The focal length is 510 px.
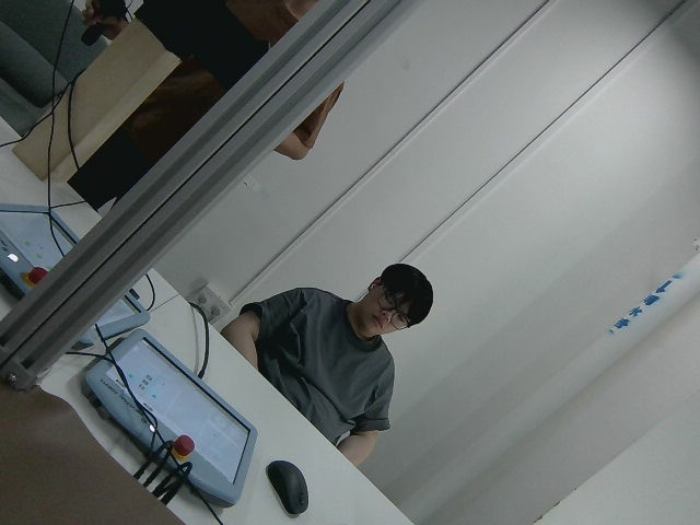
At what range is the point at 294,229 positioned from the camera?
241.3 centimetres

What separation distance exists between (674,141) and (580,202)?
1.695ft

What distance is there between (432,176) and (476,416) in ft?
4.05

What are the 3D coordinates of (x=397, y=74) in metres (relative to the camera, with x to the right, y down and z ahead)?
(0.210, -0.846, 2.301)

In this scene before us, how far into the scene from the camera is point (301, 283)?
2459 millimetres

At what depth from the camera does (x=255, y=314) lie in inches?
60.49

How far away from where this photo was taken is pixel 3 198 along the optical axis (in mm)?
923

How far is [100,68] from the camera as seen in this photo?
1060 millimetres

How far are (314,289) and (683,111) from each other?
198.5 cm

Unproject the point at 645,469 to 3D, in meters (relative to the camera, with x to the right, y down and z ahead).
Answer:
(1.024, 0.727, 1.753)

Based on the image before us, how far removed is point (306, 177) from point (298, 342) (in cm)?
107.8

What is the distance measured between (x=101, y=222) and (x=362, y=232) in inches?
77.69

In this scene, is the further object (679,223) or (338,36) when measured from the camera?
(679,223)

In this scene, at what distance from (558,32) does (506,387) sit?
5.603 ft

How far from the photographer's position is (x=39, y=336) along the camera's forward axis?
0.49 m

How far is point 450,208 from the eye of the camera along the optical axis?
2.41m

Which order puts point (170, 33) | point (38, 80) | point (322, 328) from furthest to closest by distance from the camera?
point (38, 80), point (322, 328), point (170, 33)

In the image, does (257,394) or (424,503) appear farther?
(424,503)

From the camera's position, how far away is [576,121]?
2.35m

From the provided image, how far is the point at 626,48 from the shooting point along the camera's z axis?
2.30 m

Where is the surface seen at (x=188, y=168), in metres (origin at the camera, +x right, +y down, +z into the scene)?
(-0.150, -0.085, 0.465)

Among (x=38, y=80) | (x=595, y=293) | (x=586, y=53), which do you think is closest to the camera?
(x=38, y=80)

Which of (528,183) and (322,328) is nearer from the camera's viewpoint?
(322,328)
